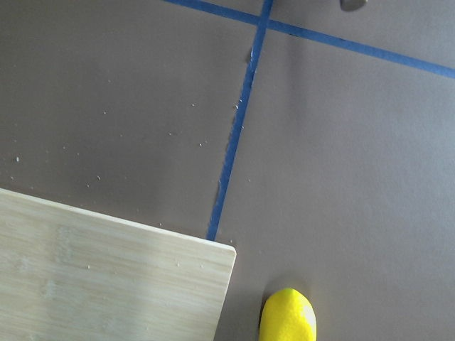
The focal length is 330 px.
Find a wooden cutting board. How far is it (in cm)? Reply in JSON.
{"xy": [86, 275], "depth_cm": 33.5}
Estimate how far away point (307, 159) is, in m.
0.364
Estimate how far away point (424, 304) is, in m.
0.375
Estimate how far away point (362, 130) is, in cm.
36.8
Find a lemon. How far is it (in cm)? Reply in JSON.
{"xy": [288, 320], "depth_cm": 32.2}
